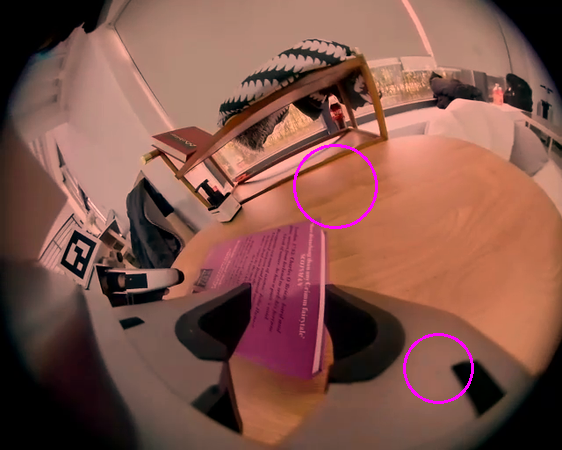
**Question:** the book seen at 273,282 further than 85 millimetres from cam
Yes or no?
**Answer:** Yes

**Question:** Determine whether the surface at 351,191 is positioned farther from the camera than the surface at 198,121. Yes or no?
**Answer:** No

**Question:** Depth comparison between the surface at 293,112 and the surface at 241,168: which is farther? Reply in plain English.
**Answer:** For the surface at 293,112 versus the surface at 241,168, the deeper object is the surface at 241,168.

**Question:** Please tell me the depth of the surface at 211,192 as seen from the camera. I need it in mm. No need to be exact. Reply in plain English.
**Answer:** In this image, the depth of the surface at 211,192 is roughly 351 millimetres.

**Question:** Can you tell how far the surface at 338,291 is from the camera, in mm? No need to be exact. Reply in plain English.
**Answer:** The distance from the camera to the surface at 338,291 is 75 millimetres.

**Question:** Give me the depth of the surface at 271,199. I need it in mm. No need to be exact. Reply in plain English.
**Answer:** The estimated depth of the surface at 271,199 from the camera is 349 millimetres.

